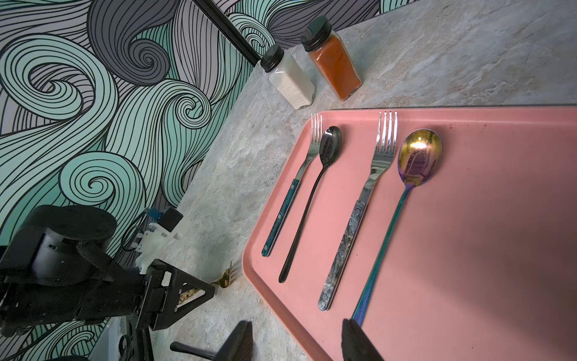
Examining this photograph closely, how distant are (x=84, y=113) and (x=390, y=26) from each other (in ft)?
2.279

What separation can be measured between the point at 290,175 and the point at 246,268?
0.498 feet

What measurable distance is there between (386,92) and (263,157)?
252mm

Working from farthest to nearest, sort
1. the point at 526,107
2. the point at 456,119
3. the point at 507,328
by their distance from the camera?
1. the point at 456,119
2. the point at 526,107
3. the point at 507,328

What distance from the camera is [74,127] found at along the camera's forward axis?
0.485 metres

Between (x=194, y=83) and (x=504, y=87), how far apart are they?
0.703 metres

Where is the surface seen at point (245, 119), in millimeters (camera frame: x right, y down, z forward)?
(-132, -153, 563)

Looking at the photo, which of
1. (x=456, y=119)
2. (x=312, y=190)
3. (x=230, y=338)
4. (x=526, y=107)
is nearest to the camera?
(x=230, y=338)

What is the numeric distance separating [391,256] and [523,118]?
6.27 inches

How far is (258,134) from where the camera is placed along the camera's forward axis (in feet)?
1.572

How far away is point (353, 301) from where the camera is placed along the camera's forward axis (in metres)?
0.211

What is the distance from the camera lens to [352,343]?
78 millimetres

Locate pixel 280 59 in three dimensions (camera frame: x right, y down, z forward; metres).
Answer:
(-0.022, -0.194, 0.353)

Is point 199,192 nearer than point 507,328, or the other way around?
point 507,328

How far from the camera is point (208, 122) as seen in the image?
68.6 cm

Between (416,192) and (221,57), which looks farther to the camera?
(221,57)

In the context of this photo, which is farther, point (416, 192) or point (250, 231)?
point (250, 231)

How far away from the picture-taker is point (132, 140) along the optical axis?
56.2 centimetres

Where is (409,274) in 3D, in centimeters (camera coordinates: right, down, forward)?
(10.8, 8.3, 18.7)

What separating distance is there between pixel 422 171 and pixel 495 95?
4.08 inches

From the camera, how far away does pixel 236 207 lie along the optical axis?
419mm

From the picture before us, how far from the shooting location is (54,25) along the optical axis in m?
0.434

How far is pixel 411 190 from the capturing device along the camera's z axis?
21.0cm
